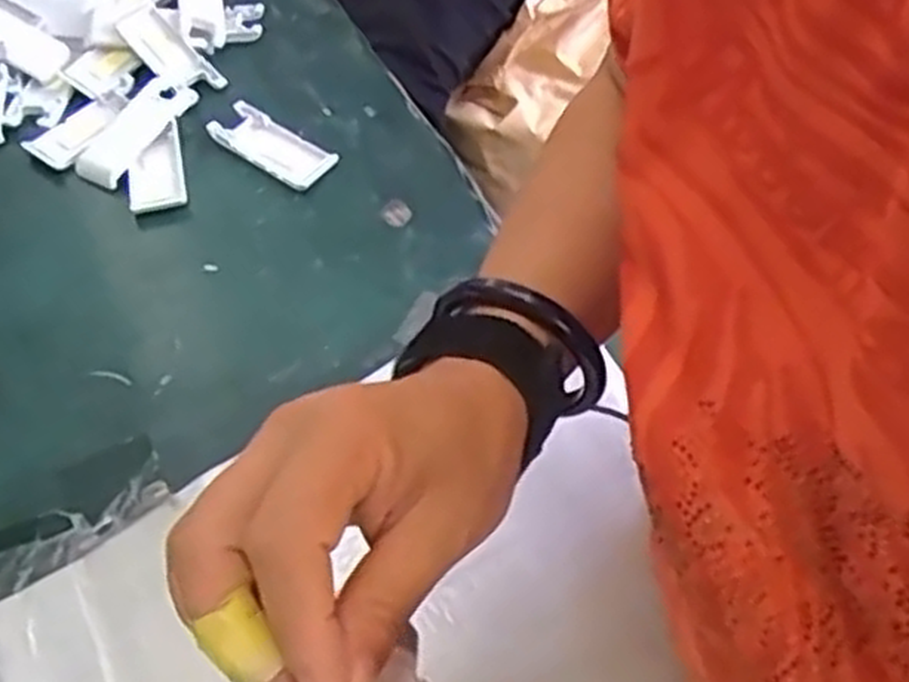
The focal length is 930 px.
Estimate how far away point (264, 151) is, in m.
0.713
